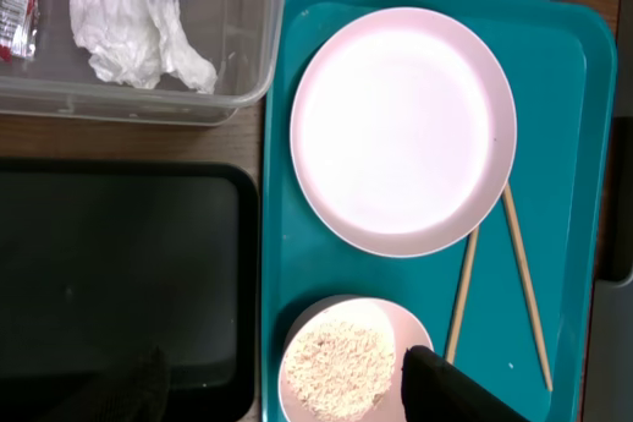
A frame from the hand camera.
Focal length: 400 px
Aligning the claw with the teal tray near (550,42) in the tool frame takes 228 millimetres to the right and 62 millimetres up.
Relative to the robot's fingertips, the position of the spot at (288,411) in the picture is lower.
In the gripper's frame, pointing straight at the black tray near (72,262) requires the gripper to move down.
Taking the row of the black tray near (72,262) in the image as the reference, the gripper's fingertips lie below it.
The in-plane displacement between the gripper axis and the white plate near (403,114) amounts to 93 millimetres to the right and 9 millimetres up.
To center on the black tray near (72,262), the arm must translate left.
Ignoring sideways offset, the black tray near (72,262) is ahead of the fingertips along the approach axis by 172 millimetres.
